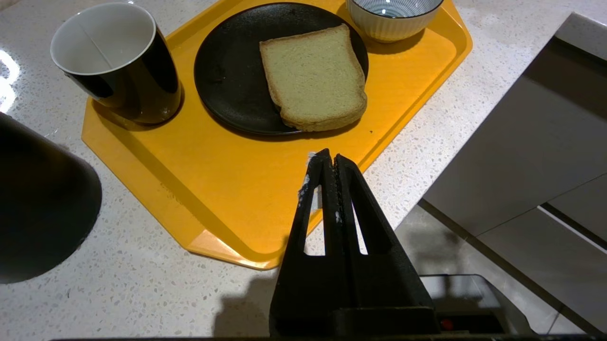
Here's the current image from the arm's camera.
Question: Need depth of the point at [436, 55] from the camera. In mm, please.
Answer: around 387 mm

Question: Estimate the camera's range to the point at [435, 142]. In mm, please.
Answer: around 334 mm

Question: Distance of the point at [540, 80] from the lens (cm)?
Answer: around 53.1 cm

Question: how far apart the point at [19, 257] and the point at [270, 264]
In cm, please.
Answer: around 20.3 cm

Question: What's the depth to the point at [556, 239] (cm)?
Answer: around 76.5 cm

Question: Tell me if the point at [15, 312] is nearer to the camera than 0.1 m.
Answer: no

